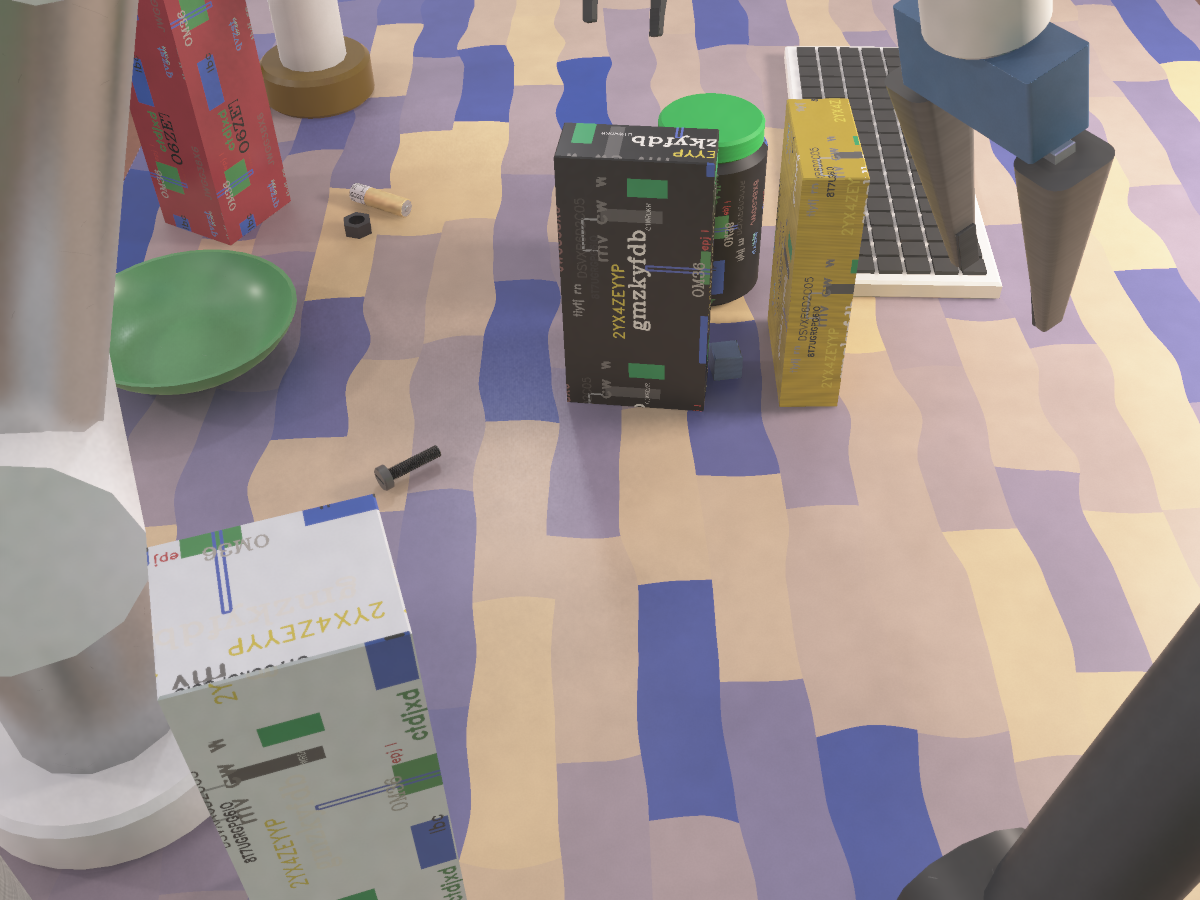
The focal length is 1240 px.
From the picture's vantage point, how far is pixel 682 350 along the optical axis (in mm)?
743

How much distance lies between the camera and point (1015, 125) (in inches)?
20.57

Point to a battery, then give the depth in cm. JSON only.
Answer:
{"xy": [380, 200], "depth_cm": 94.1}

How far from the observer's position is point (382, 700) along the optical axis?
0.403 metres

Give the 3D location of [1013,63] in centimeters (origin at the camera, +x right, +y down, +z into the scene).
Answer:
(17.0, -15.9, 50.8)

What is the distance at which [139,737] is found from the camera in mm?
557

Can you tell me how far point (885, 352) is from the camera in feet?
2.667

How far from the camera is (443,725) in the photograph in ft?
2.005

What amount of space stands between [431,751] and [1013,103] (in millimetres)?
350

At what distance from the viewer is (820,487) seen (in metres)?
0.724

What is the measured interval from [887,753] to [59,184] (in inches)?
17.15

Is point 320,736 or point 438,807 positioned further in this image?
point 438,807

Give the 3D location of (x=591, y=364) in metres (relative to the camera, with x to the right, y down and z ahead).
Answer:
(-0.005, -0.053, 0.760)

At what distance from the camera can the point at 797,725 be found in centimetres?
60.6

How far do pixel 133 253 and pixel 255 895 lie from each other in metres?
0.598

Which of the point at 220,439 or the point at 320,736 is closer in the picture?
the point at 320,736

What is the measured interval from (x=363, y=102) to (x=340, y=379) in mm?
374
